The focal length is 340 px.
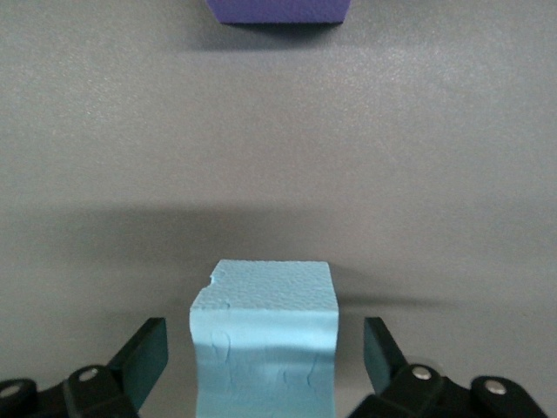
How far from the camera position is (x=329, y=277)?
0.159 m

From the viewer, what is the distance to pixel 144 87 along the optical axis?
17.3 cm

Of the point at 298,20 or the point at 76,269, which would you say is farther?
the point at 76,269

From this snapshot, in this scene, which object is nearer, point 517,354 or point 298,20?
point 298,20

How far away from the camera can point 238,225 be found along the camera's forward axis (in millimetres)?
183

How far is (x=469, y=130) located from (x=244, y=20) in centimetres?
12.5

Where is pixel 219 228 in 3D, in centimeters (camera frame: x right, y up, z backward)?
(-3.3, -1.0, -18.4)

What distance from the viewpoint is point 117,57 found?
0.560 feet

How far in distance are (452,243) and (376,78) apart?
0.096m

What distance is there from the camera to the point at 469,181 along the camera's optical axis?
175 mm

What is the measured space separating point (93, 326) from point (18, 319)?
1.77 inches

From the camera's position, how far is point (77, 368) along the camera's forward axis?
0.202 meters

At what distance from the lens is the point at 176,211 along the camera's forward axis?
0.183 meters

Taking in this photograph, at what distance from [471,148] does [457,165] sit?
1.1cm

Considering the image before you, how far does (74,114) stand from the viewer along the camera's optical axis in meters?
0.176

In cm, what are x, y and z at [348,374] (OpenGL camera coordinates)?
(4.0, -9.6, -19.6)

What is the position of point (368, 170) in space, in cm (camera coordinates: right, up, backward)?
(4.6, 2.1, -17.6)

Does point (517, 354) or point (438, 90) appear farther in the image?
point (517, 354)

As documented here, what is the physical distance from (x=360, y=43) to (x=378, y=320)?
13.1 centimetres

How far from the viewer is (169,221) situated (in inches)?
7.25

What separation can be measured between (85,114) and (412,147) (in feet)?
0.564
